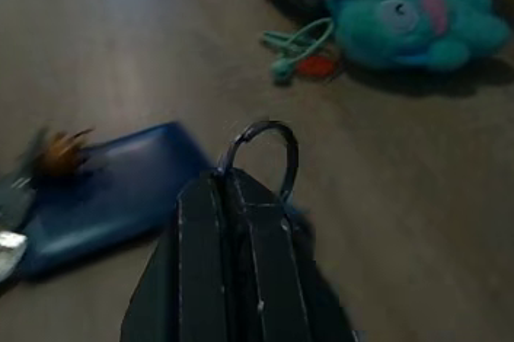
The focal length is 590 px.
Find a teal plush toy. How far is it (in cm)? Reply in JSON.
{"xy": [436, 26], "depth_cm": 31.5}
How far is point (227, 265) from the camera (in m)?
0.080
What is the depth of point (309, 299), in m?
0.074
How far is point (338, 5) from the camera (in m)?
0.338
